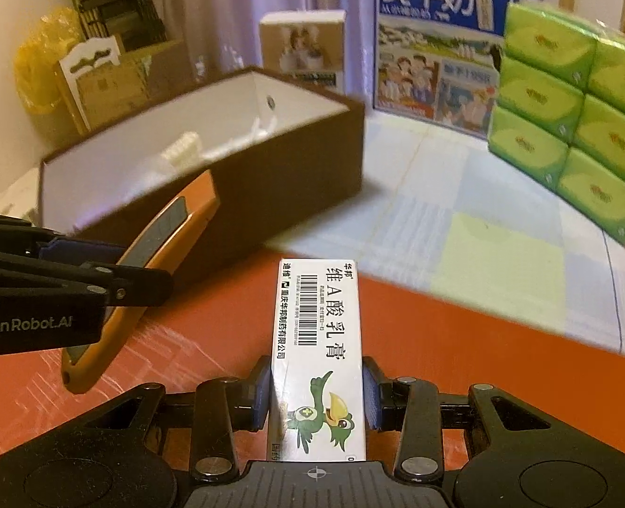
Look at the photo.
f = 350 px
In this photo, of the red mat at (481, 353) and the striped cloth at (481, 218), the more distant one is the striped cloth.
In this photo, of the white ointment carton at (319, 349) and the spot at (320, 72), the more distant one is the spot at (320, 72).
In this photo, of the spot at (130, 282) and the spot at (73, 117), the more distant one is the spot at (73, 117).
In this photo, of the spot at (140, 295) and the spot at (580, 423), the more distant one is the spot at (580, 423).
